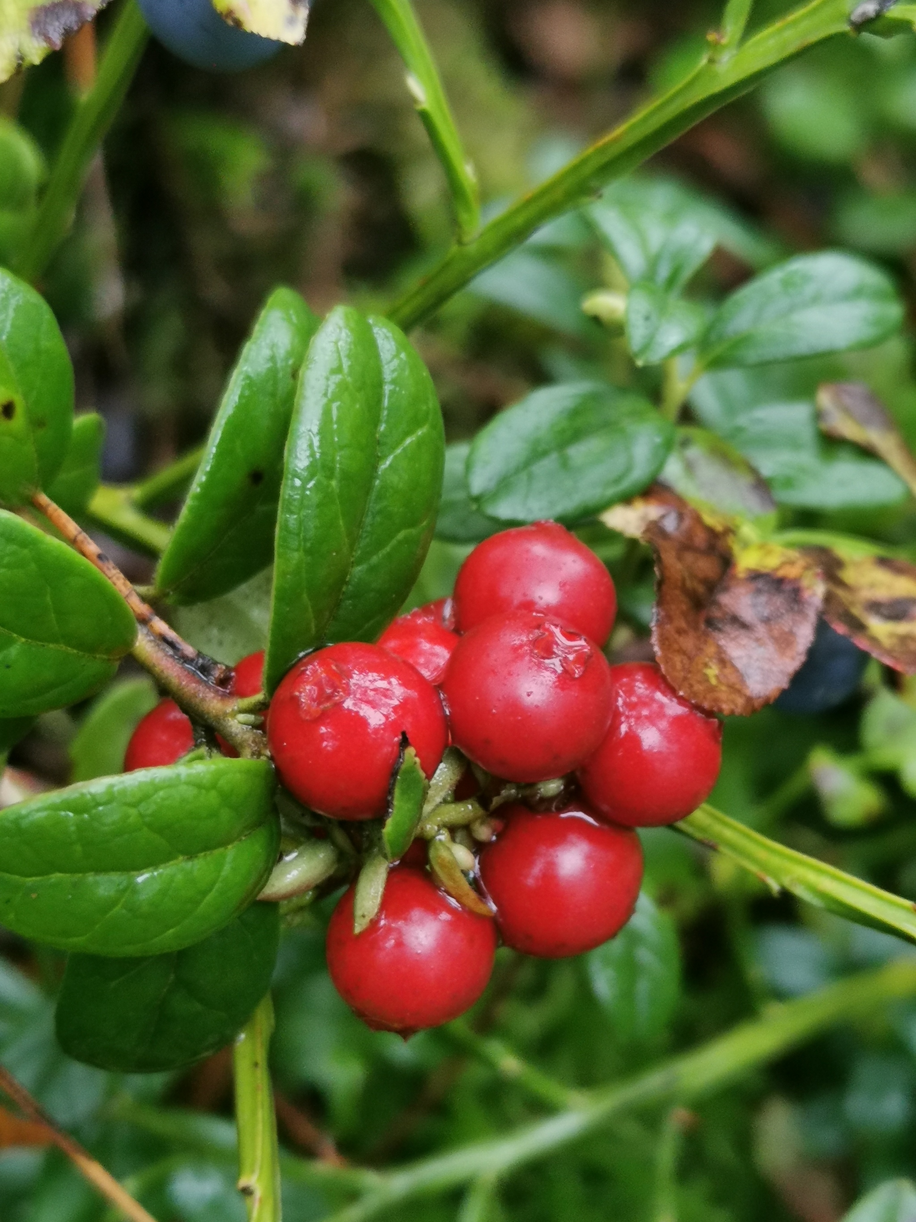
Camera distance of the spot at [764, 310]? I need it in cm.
Somewhere near 10.6 cm.
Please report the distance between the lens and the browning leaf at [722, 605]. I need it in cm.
I'd estimate 8.9 cm.
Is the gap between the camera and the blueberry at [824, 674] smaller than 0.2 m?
Yep.
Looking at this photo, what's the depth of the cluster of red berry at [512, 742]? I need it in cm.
The camera is 7.3 cm from the cluster of red berry at [512, 742].
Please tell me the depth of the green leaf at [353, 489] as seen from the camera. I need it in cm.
Roughly 7.7 cm.
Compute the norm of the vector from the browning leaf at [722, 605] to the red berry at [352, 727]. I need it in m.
It's about 0.025 m.
